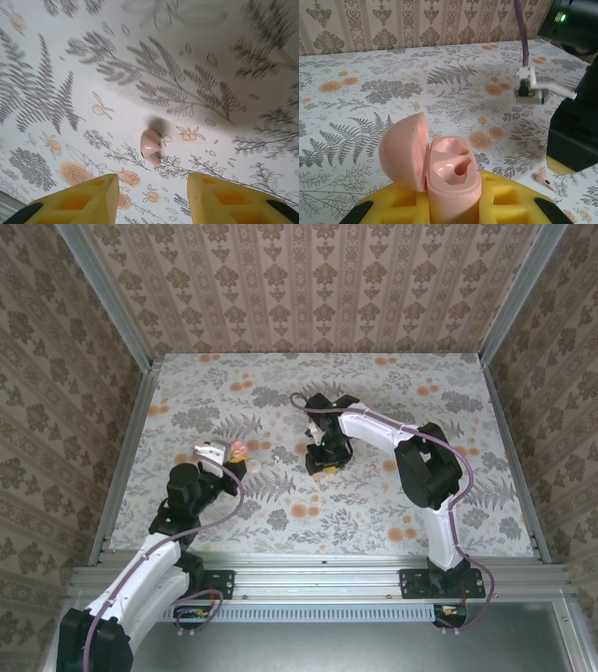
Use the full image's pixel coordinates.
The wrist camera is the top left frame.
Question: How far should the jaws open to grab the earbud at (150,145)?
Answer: I'd say 0.5 inches.

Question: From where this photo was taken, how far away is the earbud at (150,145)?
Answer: That's 4.4 inches.

